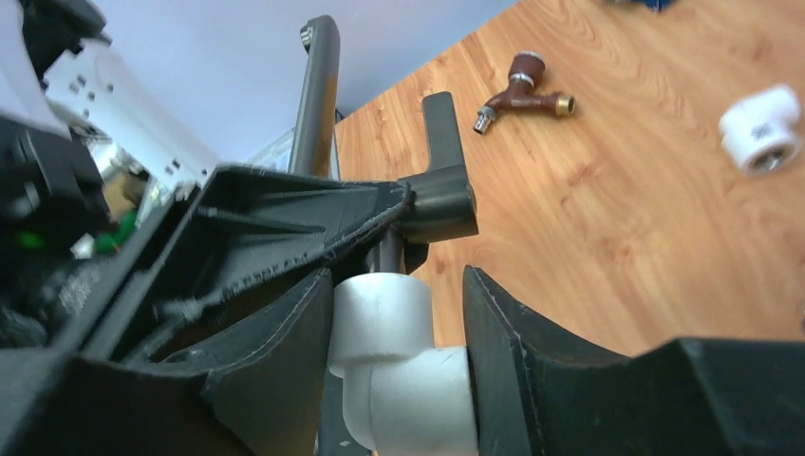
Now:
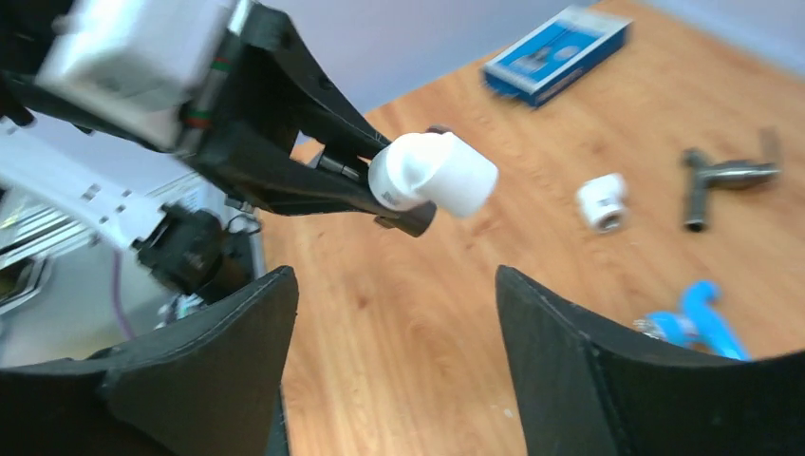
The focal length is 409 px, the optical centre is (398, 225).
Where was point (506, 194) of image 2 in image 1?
[614, 130]
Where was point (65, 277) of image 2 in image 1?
hidden
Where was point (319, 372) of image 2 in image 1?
hidden
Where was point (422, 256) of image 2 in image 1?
[508, 212]
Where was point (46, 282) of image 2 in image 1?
hidden
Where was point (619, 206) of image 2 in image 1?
[786, 135]
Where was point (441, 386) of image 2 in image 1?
hidden
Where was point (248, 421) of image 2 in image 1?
on the gripper
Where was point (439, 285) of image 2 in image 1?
[525, 247]
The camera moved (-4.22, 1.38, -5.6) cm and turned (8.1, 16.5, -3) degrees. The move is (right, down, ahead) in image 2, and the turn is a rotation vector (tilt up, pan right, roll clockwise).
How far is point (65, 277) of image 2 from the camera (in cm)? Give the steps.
Same point in image 1: hidden, so can't triangulate
Depth by eye ≈ 66.7 cm
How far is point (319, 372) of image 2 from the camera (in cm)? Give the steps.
Same point in image 1: hidden, so can't triangulate
Depth by eye ≈ 44.5 cm
